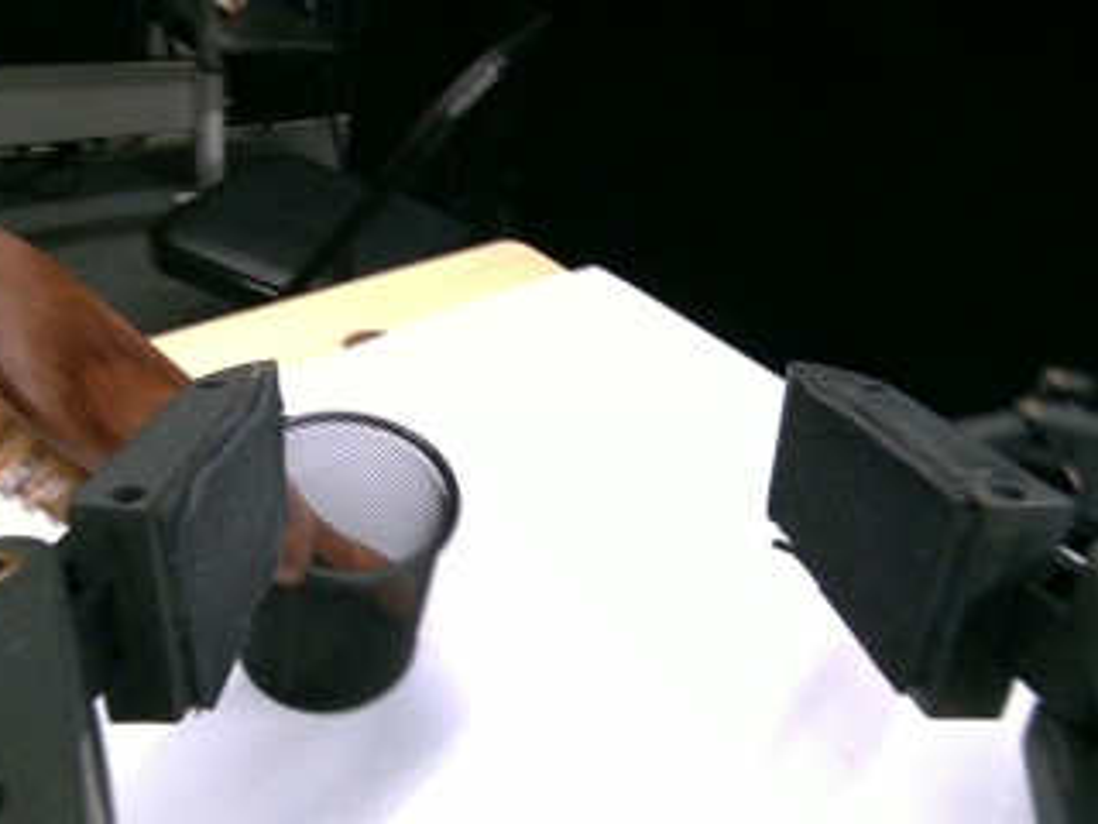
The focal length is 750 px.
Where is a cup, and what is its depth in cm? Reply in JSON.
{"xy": [331, 643], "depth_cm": 28.6}
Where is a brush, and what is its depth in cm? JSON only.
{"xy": [63, 382], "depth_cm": 16.3}
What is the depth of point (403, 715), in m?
0.327
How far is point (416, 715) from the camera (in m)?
0.328
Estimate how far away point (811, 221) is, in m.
1.016
